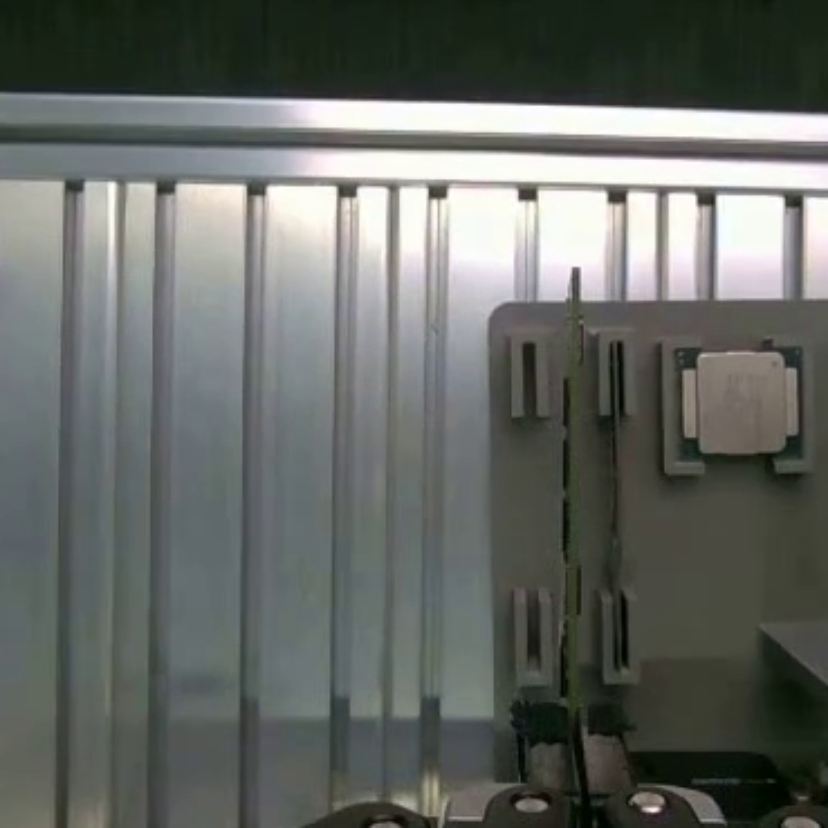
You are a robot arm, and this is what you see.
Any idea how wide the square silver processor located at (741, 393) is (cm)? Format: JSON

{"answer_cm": 3.9}

